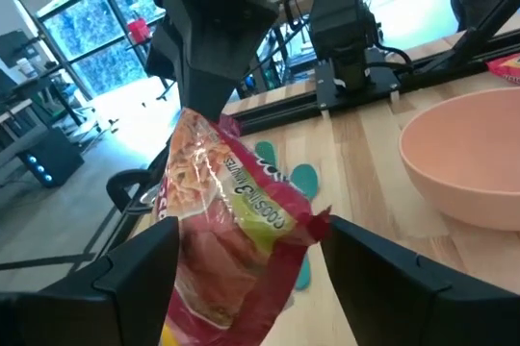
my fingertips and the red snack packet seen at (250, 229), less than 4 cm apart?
Yes
